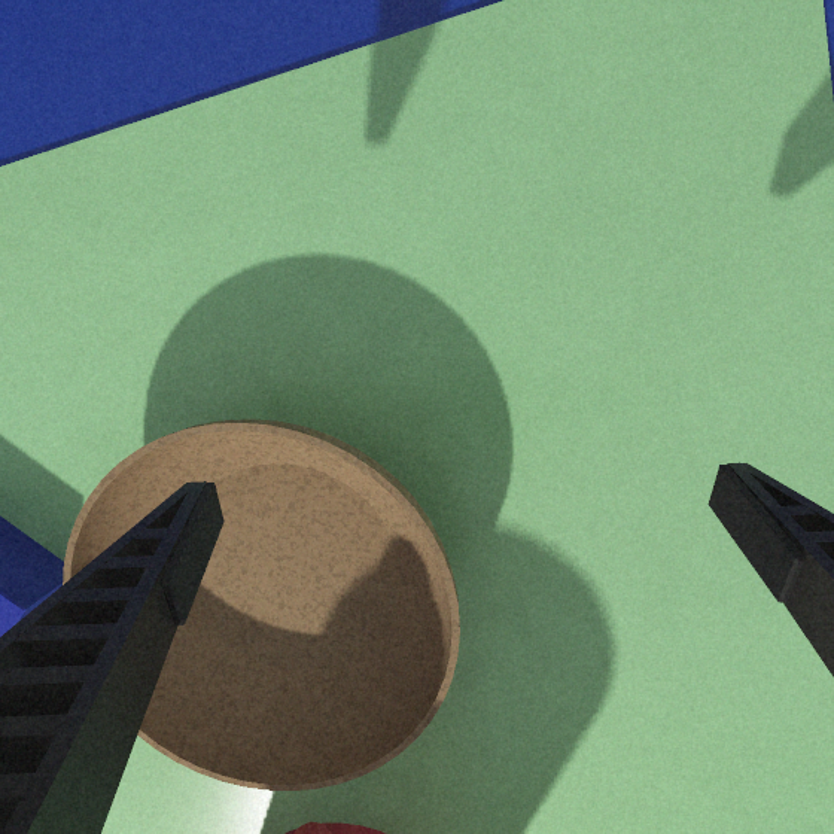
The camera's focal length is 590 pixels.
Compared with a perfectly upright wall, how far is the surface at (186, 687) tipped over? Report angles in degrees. 37 degrees
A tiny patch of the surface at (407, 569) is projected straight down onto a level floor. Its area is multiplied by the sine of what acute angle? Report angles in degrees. 53 degrees
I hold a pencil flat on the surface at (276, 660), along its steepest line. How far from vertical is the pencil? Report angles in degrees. 88 degrees
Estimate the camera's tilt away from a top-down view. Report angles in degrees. 14 degrees
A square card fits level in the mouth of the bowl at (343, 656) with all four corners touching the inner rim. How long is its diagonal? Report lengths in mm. 95 millimetres
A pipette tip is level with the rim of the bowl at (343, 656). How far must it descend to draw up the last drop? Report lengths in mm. 25 millimetres
